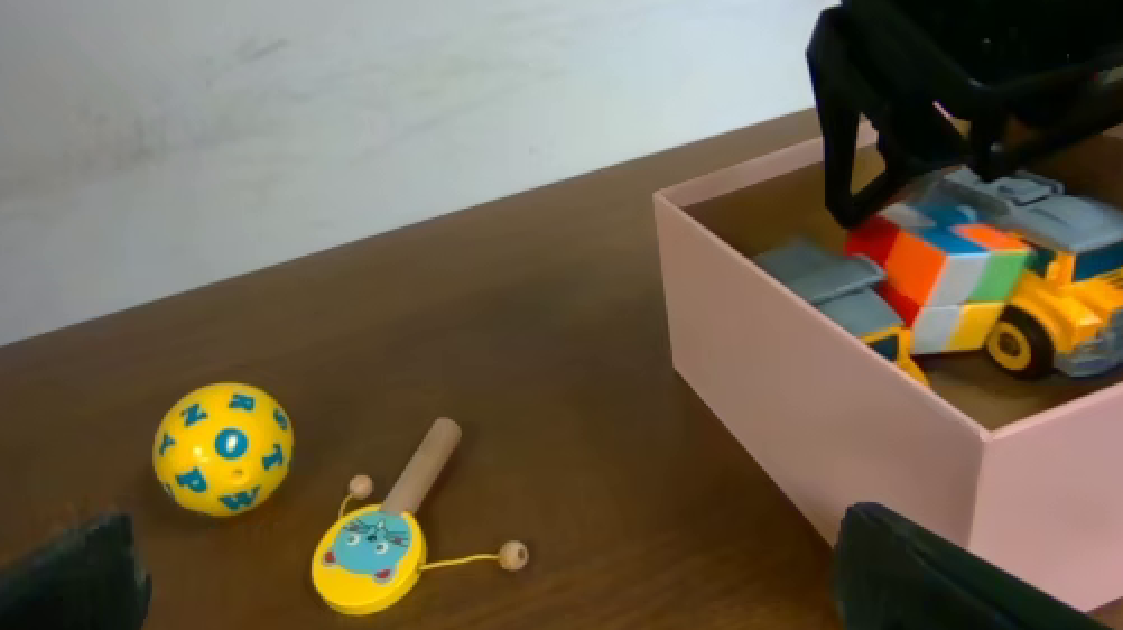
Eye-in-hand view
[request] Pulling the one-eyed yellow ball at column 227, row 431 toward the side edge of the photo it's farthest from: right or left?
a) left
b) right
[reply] b)
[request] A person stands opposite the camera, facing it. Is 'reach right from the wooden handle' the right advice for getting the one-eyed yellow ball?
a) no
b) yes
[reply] b)
